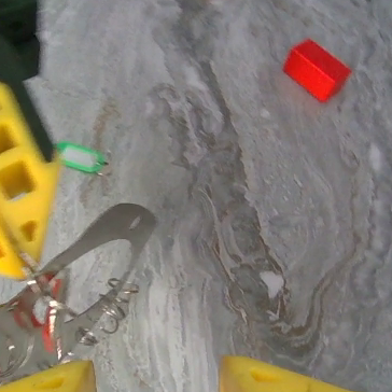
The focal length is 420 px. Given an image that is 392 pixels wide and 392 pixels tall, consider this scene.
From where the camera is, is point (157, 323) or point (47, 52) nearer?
point (157, 323)

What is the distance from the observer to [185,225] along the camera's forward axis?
350 millimetres

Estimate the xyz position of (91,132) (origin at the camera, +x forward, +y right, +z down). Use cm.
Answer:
(38.4, -9.7, -5.8)

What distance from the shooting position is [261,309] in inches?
12.75

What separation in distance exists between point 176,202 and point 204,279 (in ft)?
0.237

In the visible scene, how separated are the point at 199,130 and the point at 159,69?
0.089 meters

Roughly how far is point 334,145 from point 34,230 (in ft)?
1.171

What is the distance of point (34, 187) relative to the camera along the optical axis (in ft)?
0.414

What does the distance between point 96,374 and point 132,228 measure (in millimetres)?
116

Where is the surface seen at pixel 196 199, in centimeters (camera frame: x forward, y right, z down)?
(36.6, 0.0, 0.3)

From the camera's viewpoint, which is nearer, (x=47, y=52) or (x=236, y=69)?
(x=47, y=52)

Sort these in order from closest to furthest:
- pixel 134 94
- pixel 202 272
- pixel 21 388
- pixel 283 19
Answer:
pixel 21 388, pixel 202 272, pixel 134 94, pixel 283 19

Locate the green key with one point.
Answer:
(80,157)

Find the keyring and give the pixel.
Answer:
[12,332]

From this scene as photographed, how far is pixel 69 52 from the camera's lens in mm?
435

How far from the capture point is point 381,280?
1.169 ft

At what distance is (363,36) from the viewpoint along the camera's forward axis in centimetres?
53.2

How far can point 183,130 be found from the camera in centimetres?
40.5

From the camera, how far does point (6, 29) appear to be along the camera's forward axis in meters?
0.148
